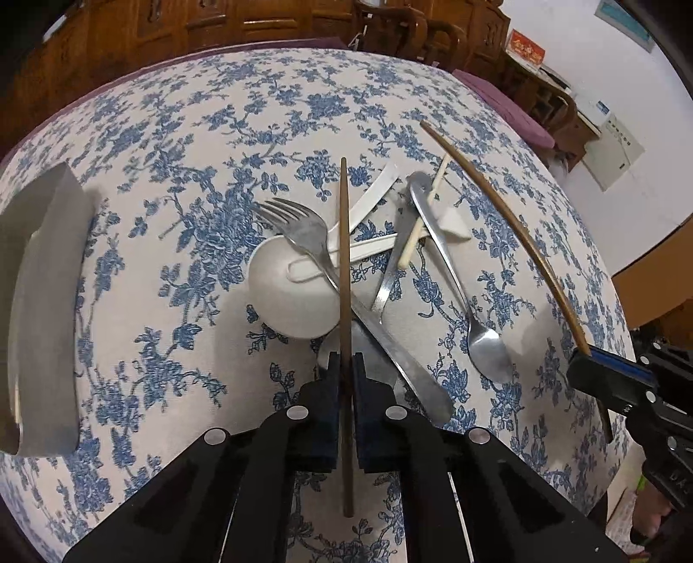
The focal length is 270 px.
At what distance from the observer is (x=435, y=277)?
0.17 meters

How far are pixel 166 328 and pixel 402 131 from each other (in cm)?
27.9

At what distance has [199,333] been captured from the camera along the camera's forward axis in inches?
5.09

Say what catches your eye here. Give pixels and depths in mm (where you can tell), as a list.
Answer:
- metal fork (299, 230): 146 mm
- grey metal tray (39, 312)
- white spoon (290, 299): 136 mm
- dark brown chopstick (344, 243): 148 mm
- metal spoon (485, 347): 159 mm

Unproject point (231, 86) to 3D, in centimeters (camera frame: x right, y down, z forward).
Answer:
(-14.7, -26.6, 23.9)

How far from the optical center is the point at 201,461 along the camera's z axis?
0.178ft

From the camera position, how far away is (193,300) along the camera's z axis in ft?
0.45

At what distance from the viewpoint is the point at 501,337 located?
6.50 inches

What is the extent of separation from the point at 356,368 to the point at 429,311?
0.249ft

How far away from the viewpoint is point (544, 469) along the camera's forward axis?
0.420ft

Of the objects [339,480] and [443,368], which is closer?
[339,480]

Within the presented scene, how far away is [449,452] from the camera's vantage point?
0.06m

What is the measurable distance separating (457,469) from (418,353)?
3.46 inches

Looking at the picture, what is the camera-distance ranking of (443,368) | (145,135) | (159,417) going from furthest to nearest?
(145,135)
(443,368)
(159,417)

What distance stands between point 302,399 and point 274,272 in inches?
2.77

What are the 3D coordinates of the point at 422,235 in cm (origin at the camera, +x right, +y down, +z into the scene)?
(4.8, -3.8, 16.1)

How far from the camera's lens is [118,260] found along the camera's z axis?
0.13 m

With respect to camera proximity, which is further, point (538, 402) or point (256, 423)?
point (538, 402)
